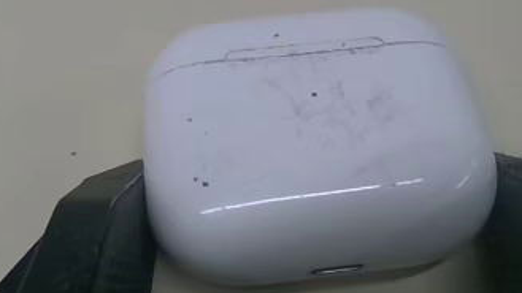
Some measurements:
The white case at pixel (319, 144) is approximately 1.9 inches in width.
Along the camera's viewing axis, the white case at pixel (319, 144) is 3.4 inches out.
